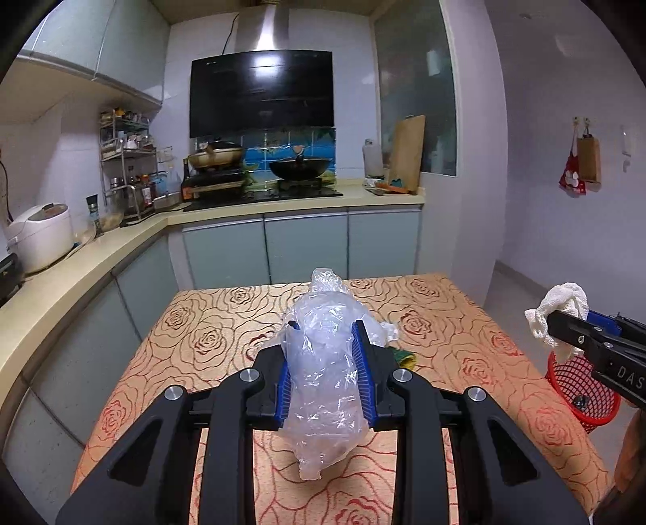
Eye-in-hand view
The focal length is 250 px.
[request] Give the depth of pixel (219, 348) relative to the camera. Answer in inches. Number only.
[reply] 14.1
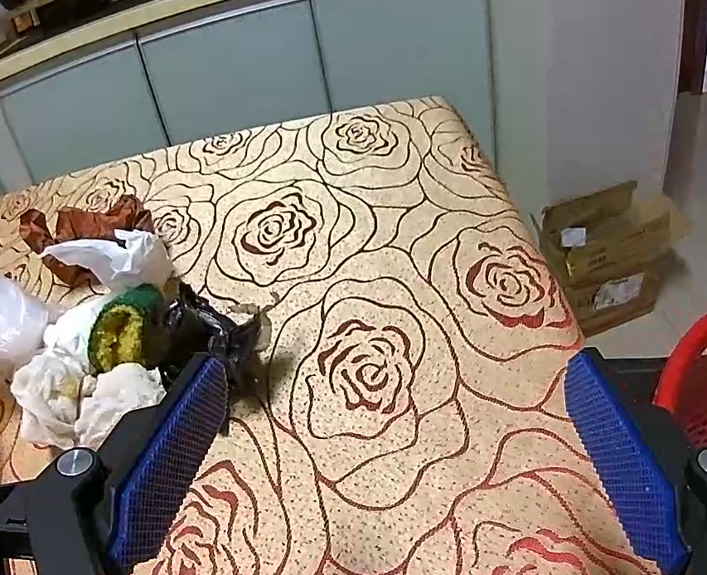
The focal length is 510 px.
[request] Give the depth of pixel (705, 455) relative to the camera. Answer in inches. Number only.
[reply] 2.7
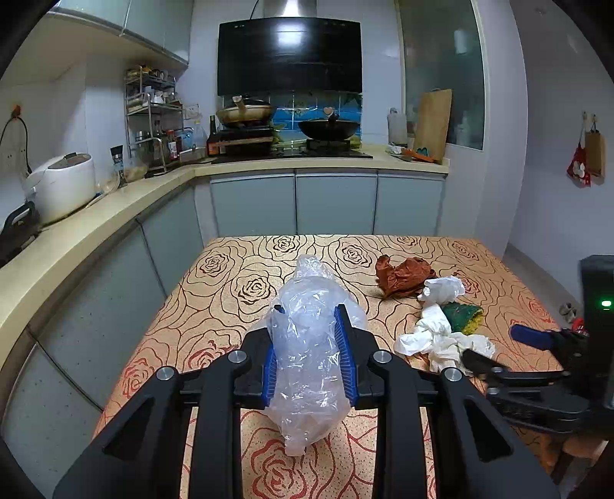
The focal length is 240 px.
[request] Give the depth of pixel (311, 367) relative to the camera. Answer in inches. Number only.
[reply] 3.9
